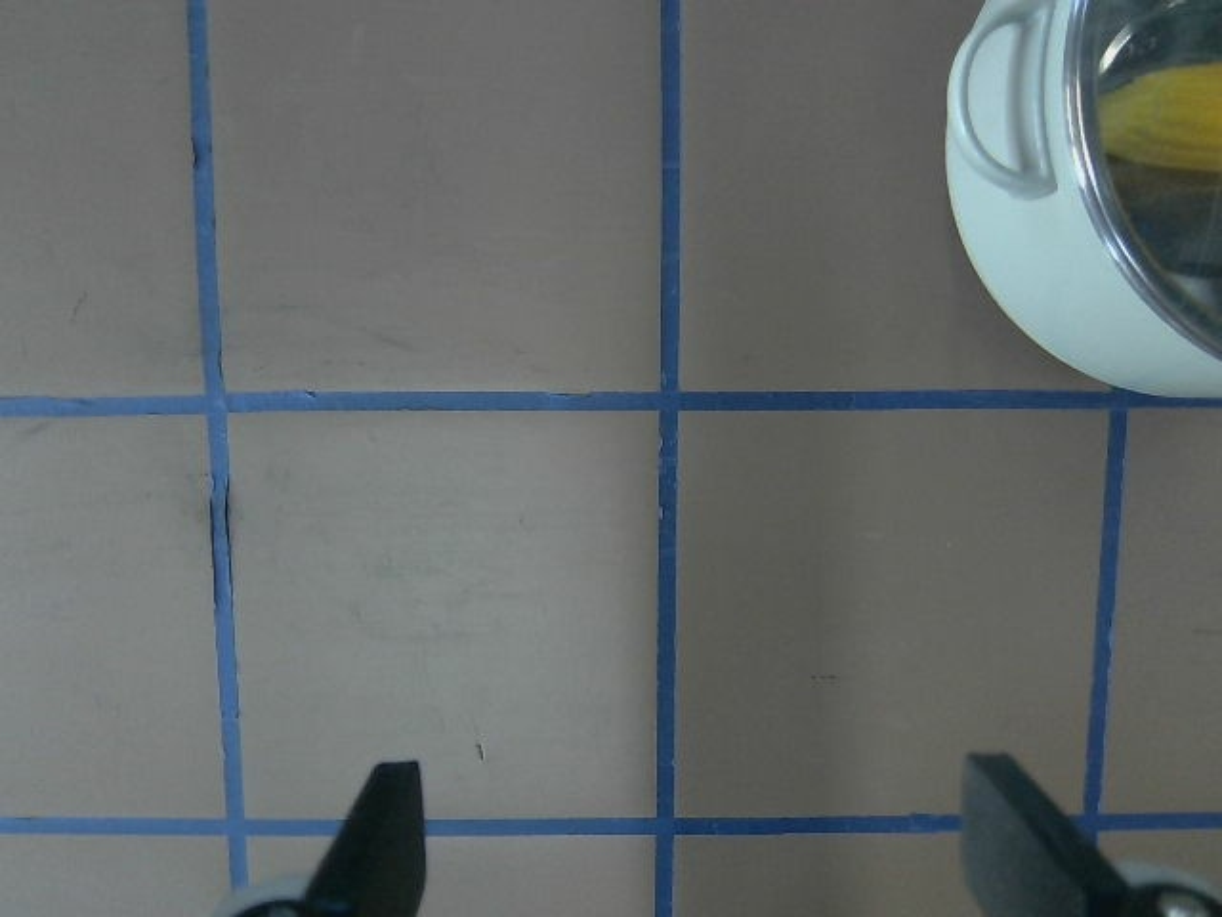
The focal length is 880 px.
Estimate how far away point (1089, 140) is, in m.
0.32
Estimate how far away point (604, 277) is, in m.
0.46
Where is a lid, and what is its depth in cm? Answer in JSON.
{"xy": [1142, 67], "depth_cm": 39.5}
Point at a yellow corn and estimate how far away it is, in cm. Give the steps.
Location: (1159, 119)
Endpoints: (1160, 71), (1160, 167)
Span in pixels = 167 - 71 = 96 px
Physical span ≈ 4.0 cm
Distance = focal length × physical span / span in pixels = 880 × 4.0 / 96 = 36.7 cm
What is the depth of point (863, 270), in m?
0.46
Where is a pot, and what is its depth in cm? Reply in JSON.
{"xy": [1083, 104], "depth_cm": 32.1}
